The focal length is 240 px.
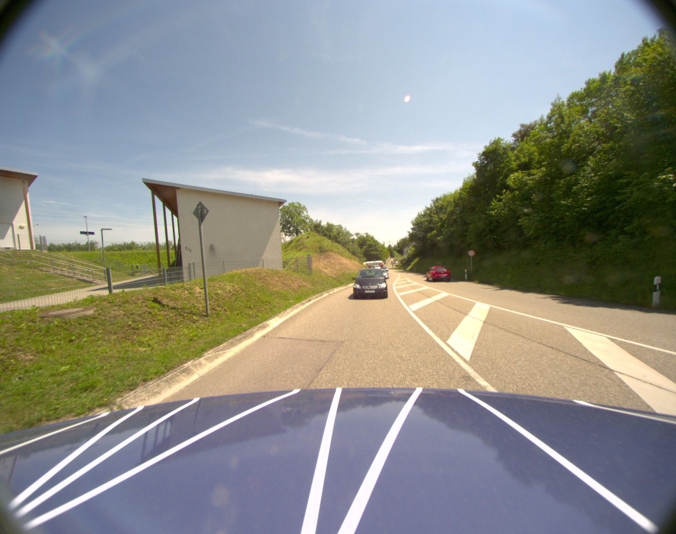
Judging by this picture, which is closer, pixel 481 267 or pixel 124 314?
pixel 124 314

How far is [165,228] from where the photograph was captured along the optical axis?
18.3 meters

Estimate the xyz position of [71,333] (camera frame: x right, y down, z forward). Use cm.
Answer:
(-487, 117, 431)

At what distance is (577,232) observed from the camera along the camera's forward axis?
13.1 m

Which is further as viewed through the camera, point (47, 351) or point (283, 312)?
point (283, 312)

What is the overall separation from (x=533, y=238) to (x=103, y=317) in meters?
24.1

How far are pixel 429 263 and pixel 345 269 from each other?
2400 centimetres

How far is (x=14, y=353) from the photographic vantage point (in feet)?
11.5

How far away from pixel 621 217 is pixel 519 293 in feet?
17.4

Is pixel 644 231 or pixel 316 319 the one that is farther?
pixel 644 231

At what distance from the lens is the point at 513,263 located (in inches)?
720

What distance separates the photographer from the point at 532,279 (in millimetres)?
15032

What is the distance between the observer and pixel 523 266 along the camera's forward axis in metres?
16.9

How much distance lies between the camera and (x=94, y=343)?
171 inches

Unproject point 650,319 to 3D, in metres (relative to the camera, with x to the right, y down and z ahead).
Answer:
(9.22, 1.48, 7.03)

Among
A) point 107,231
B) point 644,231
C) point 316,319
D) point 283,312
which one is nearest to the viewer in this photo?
point 316,319

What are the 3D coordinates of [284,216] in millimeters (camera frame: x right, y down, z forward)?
(-12119, -11764, 52484)

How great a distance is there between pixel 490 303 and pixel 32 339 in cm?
1377

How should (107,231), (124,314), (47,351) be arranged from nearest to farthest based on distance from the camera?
(47,351) < (124,314) < (107,231)

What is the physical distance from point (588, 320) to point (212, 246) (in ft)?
62.5

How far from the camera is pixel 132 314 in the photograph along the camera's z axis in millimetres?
5398

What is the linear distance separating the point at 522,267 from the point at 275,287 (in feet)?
56.0

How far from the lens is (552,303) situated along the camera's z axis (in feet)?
34.1
